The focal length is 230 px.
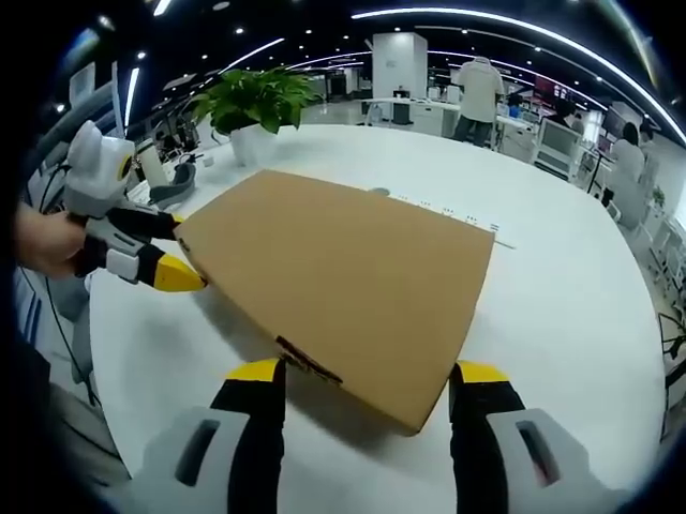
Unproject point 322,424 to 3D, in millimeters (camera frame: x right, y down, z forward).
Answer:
(-31, 130, 144)

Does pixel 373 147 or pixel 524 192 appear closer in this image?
pixel 524 192

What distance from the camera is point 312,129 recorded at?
926 mm

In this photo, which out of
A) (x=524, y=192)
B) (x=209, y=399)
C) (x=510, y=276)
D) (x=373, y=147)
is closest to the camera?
(x=209, y=399)

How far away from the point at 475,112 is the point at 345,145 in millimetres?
2033

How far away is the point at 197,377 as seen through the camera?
0.533ft

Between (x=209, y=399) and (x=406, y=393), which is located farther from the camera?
(x=209, y=399)

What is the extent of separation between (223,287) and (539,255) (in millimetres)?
400

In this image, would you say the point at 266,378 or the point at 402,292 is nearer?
the point at 266,378

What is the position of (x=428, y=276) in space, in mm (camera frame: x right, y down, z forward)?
(39, 9, 126)

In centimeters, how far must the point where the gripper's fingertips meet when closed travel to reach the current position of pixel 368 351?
3.3

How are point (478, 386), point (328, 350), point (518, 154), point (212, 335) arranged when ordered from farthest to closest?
1. point (518, 154)
2. point (212, 335)
3. point (328, 350)
4. point (478, 386)

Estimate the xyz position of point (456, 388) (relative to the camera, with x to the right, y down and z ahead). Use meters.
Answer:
(0.042, 0.056, 0.082)

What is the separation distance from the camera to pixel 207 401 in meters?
0.146

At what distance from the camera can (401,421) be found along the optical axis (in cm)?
7.5

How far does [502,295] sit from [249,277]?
0.259 m

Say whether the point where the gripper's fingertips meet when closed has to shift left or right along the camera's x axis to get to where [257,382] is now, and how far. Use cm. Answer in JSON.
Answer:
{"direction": "left", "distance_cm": 5.6}

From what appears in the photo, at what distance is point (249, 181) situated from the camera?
24.1cm

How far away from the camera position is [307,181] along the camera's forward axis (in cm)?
22.3

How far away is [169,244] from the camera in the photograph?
0.326m

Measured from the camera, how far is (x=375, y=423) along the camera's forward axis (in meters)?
0.145

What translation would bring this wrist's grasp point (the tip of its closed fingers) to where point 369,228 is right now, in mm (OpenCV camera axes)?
(-5, -79, 32)

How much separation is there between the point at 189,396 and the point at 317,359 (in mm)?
182

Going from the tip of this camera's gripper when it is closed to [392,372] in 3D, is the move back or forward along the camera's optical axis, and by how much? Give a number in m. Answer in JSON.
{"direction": "back", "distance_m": 0.036}

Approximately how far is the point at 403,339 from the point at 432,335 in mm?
15

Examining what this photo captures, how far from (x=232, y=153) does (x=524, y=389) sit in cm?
109.7

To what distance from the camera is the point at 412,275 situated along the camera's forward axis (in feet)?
0.418
